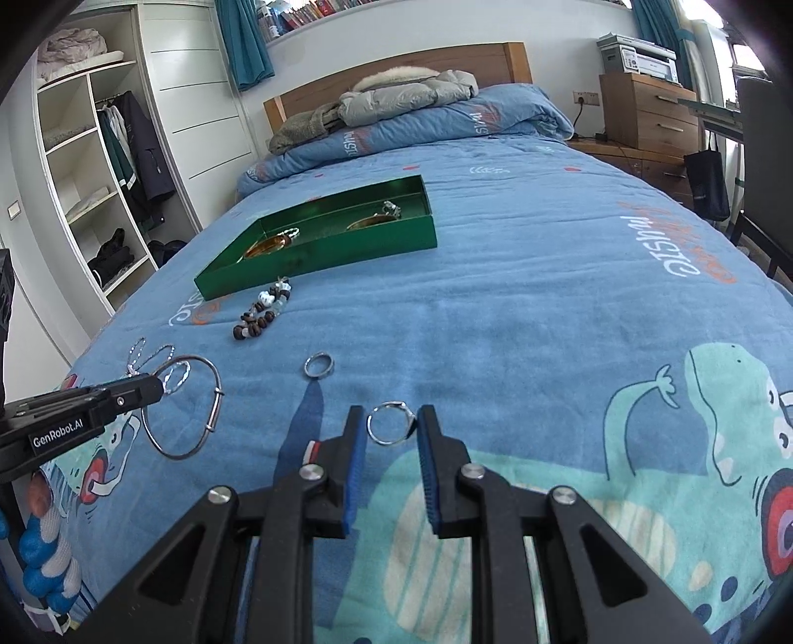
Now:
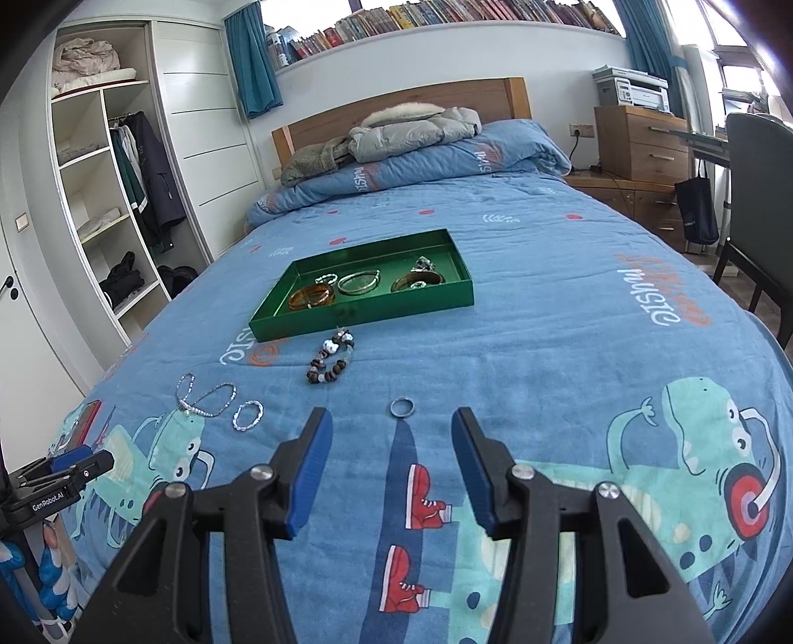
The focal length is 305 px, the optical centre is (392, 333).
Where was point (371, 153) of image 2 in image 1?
[361, 116]
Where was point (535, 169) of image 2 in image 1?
[534, 132]
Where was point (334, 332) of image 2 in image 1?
[274, 283]
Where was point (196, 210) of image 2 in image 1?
[185, 183]
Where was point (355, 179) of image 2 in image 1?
[344, 143]
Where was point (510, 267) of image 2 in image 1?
[490, 210]
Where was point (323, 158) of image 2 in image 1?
[312, 123]
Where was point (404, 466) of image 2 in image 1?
[301, 442]
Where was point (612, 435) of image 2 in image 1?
[613, 419]
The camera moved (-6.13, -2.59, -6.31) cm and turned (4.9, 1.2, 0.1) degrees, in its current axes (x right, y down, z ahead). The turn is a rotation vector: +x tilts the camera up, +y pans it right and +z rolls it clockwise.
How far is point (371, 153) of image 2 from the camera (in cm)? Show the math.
In image 1: (361, 116)
Lens distortion: too large to triangulate
Depth by eye ≈ 117.3 cm
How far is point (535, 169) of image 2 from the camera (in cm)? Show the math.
In image 1: (534, 132)
Lens distortion: too large to triangulate
Depth by eye ≈ 109.3 cm
